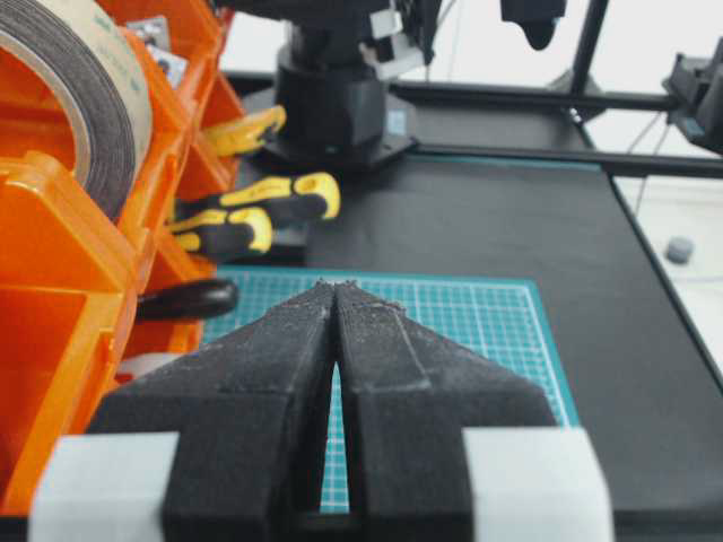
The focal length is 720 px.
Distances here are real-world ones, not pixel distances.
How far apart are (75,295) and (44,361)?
34 mm

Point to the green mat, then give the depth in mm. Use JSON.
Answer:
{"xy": [486, 317], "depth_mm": 583}

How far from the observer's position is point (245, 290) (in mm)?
585

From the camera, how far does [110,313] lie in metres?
0.213

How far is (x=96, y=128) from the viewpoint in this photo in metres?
0.243

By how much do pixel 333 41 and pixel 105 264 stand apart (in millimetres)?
517

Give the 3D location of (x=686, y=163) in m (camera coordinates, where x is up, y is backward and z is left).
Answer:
(0.117, -0.804, -0.380)

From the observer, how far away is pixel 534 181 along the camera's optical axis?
2.500ft

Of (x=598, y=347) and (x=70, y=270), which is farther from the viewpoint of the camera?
(x=598, y=347)

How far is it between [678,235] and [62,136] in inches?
74.94

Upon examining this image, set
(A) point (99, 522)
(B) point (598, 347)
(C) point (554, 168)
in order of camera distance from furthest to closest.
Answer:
(C) point (554, 168) > (B) point (598, 347) > (A) point (99, 522)

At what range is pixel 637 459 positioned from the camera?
483 mm

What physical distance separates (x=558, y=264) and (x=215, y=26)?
39.0cm

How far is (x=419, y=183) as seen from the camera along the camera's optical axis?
2.431ft

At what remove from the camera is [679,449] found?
0.492m

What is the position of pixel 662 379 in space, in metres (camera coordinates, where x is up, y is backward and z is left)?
(-0.086, -0.544, -0.239)

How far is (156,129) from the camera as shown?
0.296 metres

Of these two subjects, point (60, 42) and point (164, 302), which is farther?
point (164, 302)
